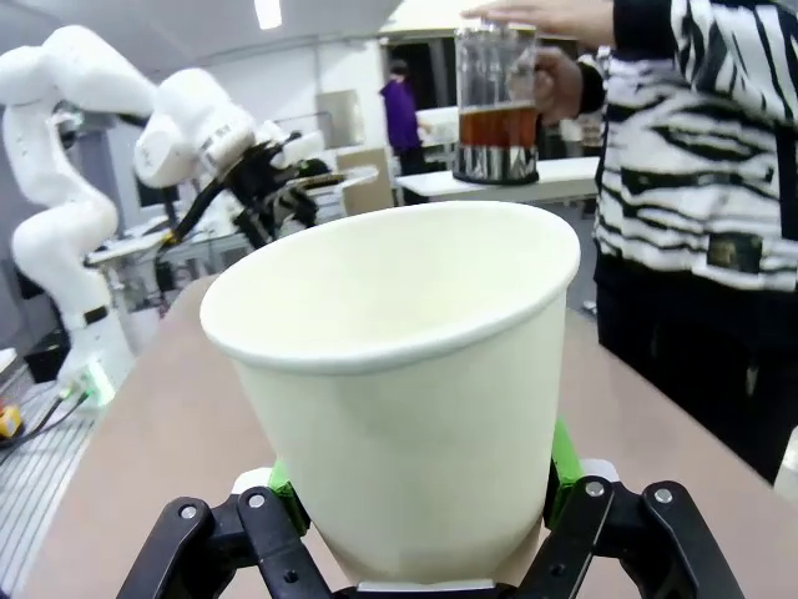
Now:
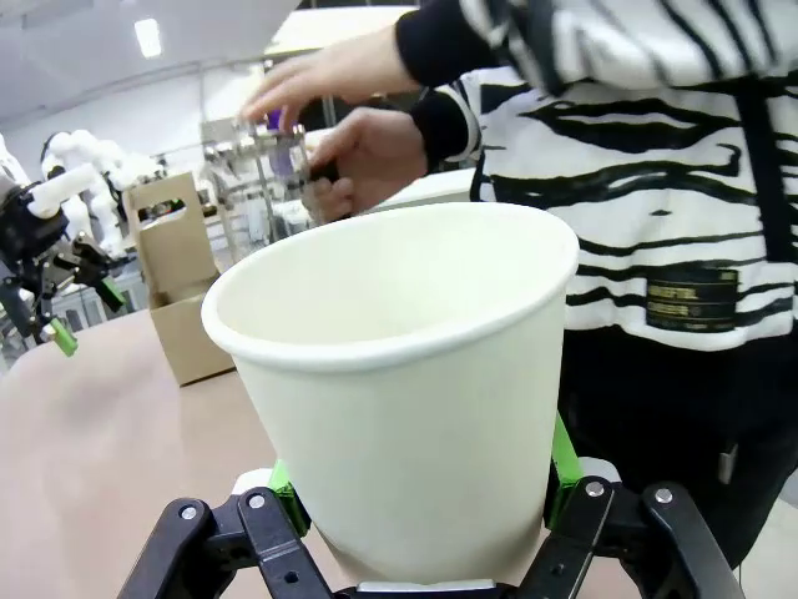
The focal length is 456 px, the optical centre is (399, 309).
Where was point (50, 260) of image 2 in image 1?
[277, 200]
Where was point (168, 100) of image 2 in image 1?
[284, 70]
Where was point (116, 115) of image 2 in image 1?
[232, 81]
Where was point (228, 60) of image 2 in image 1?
[344, 35]
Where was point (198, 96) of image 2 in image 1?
[314, 68]
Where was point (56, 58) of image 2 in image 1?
[176, 24]
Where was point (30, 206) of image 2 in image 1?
[276, 159]
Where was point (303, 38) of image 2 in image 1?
[419, 19]
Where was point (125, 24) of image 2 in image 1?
out of view
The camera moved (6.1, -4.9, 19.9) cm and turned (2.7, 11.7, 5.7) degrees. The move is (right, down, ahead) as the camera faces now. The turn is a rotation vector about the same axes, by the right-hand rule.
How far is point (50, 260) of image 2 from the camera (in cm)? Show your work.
In image 1: (277, 200)
Lens distortion: too large to triangulate
Depth by eye ≈ 37.3 cm
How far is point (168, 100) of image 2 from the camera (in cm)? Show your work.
In image 1: (284, 70)
Lens distortion: too large to triangulate
Depth by eye ≈ 527.5 cm
